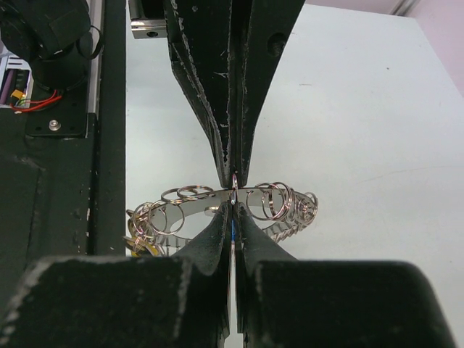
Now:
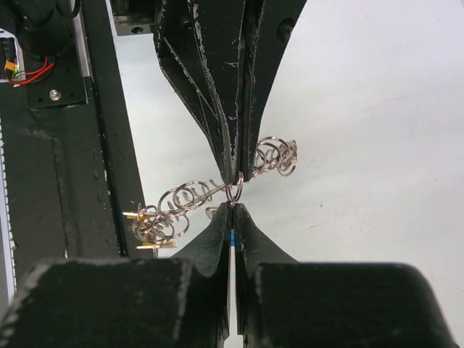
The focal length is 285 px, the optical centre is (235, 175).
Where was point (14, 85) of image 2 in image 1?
[16, 112]
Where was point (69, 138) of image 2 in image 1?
[58, 170]
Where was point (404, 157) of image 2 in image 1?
[415, 232]
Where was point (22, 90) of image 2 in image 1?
[22, 118]
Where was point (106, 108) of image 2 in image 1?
[105, 145]
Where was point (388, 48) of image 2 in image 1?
[394, 122]
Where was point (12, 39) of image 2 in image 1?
[27, 71]
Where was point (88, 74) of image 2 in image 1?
[93, 111]
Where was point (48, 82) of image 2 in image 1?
[51, 112]
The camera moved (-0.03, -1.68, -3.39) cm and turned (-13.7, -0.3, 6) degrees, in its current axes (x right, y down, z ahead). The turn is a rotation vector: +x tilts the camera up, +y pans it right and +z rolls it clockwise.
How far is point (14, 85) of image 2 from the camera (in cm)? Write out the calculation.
In image 1: (16, 112)
Lens distortion: small
Corrected for the turn = (16, 112) rotated by (13.7, 0.3, -6) degrees = (-8, 62)
Disparity in y = 62 - 85 = -23 px
Pixels from centre = 62 - 175 = -113 px
Depth = (focal length · move down - pixels from centre · move ahead) / disparity = (285 · (-1.68) - (-113) · (-3.39)) / (-23) = (-478.8 - 383.07) / (-23) = -861.87 / (-23) = 37.5 cm
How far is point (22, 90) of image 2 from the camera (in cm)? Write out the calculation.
In image 1: (22, 118)
Lens distortion: small
Corrected for the turn = (22, 118) rotated by (13.7, 0.3, -6) degrees = (1, 68)
Disparity in y = 68 - 90 = -22 px
Pixels from centre = 68 - 175 = -107 px
Depth = (focal length · move down - pixels from centre · move ahead) / disparity = (285 · (-1.68) - (-107) · (-3.39)) / (-22) = (-478.8 - 362.73) / (-22) = -841.53 / (-22) = 38.3 cm
